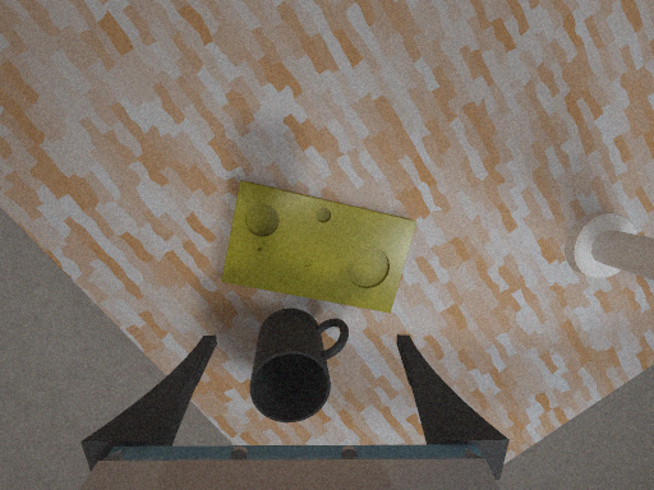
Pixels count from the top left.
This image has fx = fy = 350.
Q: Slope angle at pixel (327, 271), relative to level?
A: approx. 0 deg
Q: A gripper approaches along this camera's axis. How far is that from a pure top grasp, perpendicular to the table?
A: approx. 14 deg
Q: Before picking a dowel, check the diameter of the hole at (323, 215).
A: approx. 1.8 cm
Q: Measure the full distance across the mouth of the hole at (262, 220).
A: approx. 3.9 cm
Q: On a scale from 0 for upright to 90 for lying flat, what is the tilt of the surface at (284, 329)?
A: approx. 0 deg
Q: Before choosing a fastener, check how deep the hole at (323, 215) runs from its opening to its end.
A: approx. 1.3 cm
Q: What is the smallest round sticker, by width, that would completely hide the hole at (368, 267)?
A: approx. 5.4 cm
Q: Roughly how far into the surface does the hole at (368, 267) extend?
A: approx. 0.8 cm
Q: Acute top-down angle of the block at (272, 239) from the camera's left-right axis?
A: approx. 13 deg
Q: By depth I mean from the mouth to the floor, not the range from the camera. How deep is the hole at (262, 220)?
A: approx. 1.4 cm
